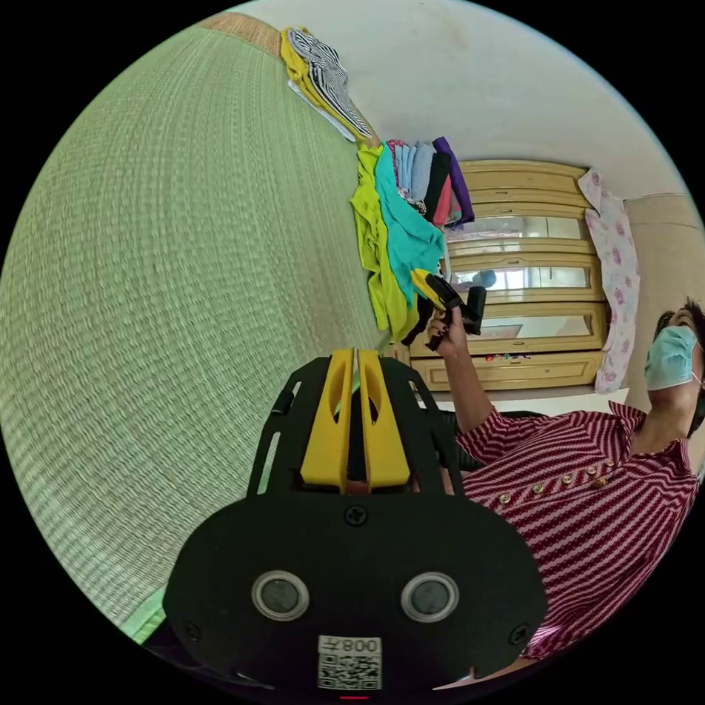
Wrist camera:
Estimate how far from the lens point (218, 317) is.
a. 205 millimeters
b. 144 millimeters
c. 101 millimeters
b
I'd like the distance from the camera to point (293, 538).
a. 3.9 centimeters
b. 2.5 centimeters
a
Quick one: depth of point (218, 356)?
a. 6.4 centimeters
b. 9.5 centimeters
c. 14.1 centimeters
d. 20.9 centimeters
c
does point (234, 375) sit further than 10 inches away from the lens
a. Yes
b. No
b
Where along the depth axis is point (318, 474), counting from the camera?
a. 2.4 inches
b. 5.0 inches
a
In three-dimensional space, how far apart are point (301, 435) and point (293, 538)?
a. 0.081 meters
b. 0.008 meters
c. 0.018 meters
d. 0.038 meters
d
